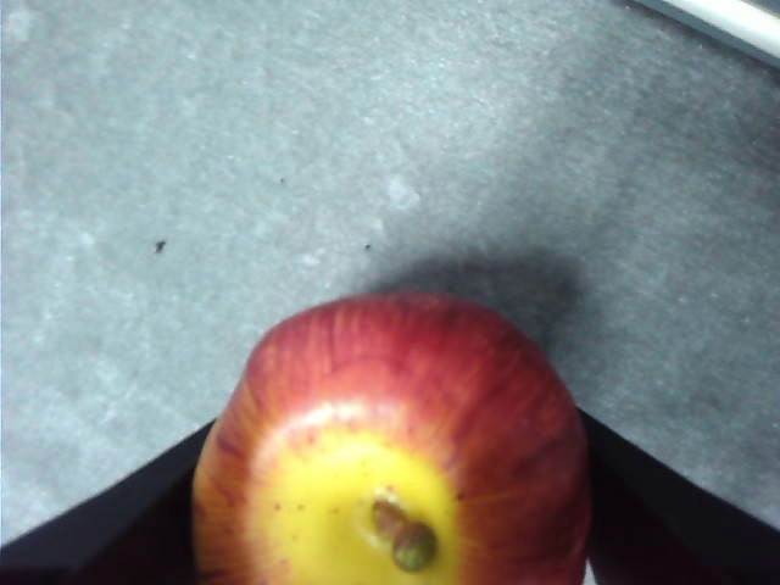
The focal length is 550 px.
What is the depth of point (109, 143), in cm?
15.4
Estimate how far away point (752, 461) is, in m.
0.132
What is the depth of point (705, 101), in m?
0.137
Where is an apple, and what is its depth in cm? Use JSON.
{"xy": [396, 441], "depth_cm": 7.7}
